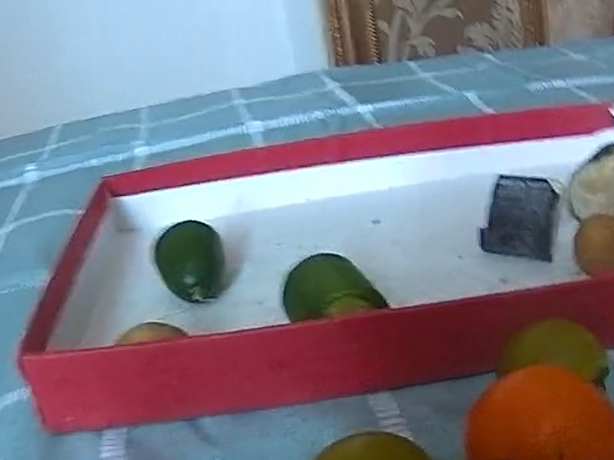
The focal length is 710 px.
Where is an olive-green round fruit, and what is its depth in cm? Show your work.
Pixel: (189, 252)
Endpoints: (155, 265), (224, 258)
Apparent span = sqrt((224 - 155)^2 + (265 - 258)^2) = 69 px
True span: about 3.0 cm
Depth = focal length * true span / apparent span = 710 * 3.0 / 69 = 30.9 cm
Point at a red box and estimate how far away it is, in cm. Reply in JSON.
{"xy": [427, 170], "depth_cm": 38.6}
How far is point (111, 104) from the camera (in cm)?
91.8
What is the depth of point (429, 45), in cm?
96.2
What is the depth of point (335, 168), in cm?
38.8
